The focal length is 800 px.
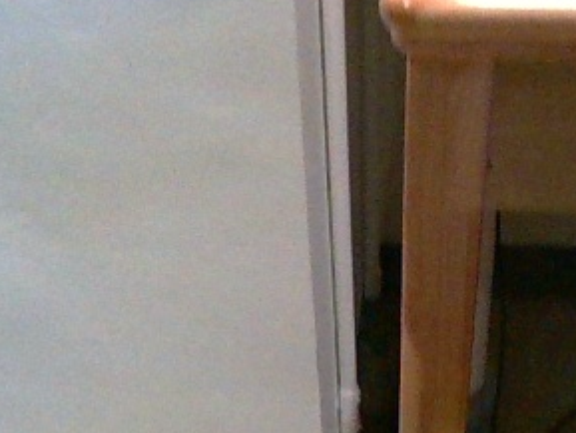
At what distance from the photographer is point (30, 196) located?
0.762 metres

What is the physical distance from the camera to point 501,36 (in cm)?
32.7

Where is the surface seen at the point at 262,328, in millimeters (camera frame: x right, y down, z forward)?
(-25, 111, 794)

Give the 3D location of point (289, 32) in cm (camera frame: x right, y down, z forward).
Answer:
(0.4, -14.5, 67.3)

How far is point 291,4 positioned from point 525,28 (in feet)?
1.194

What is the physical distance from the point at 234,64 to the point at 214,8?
0.148ft

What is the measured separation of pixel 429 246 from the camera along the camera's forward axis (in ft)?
1.273

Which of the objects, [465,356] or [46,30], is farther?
[46,30]

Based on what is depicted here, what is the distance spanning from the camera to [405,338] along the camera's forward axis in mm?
422

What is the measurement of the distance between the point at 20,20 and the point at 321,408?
1.484 feet

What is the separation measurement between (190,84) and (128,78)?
2.00 inches

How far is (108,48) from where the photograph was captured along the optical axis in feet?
2.285

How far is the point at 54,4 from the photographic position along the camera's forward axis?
2.253 ft

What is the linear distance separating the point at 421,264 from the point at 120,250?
44.0 cm

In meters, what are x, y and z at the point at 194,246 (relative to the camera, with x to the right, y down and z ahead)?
(-0.085, 0.030, 0.764)

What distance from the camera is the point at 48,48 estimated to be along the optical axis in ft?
2.303

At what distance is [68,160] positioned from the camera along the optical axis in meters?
0.742

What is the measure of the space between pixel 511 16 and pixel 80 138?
0.488 metres

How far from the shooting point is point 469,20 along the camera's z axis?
1.074ft
